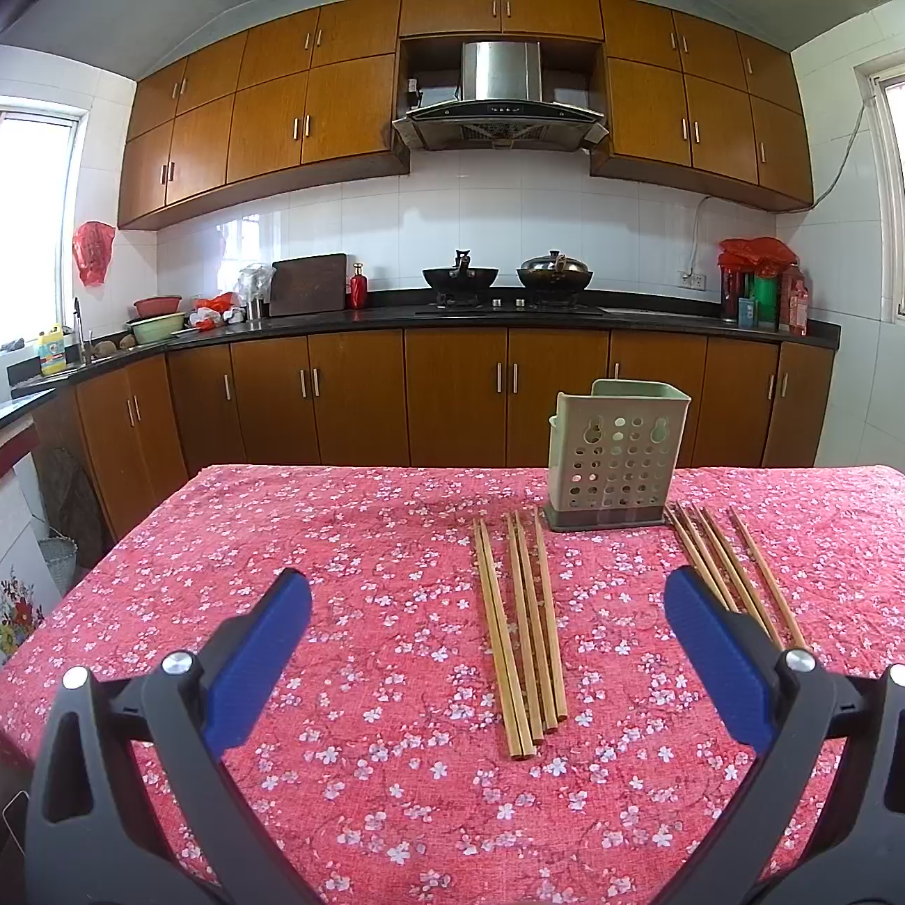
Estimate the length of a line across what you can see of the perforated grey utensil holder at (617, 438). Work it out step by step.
Real span ≈ 15.6 cm
Opposite edges: (612, 527), (622, 380)
Span in pixels = √((622 − 612)² + (527 − 380)²) = 147 px
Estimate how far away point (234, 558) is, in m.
0.355
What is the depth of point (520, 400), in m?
1.600
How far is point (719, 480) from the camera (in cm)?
54.3
